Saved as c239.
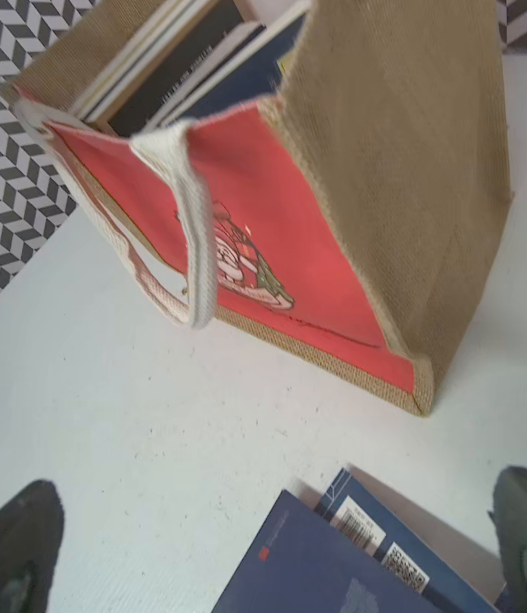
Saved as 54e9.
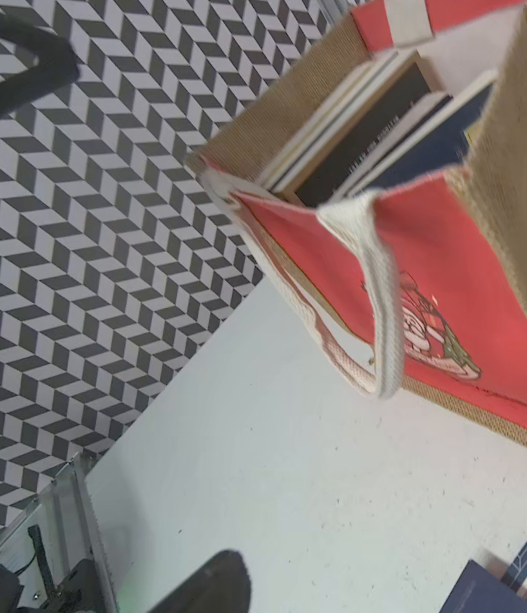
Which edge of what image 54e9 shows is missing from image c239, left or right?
left

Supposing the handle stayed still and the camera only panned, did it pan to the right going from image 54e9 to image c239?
yes

